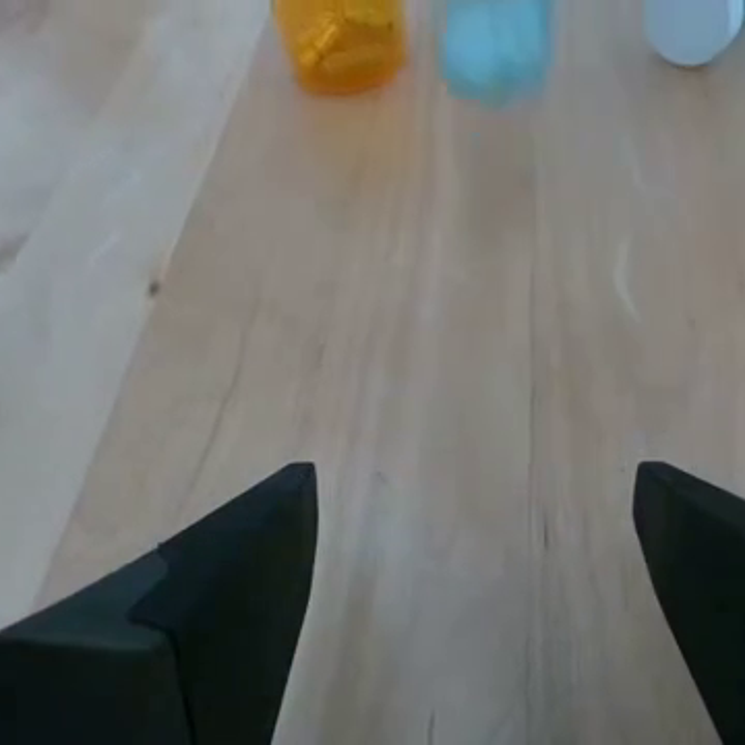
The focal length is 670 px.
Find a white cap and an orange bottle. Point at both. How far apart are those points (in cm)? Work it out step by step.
White cap: at (688, 34), depth ≈ 18.7 cm
Orange bottle: at (342, 34), depth ≈ 19.1 cm
Offset across the image ≈ 9.7 cm
Depth offset = 19.1 - 18.7 = 0.4 cm
Distance = √(offset across the image² + depth offset²) = √(9.7² + 0.4²) = 9.7 cm
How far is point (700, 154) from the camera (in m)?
0.174
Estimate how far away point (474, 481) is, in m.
0.131
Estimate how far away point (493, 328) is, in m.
0.151
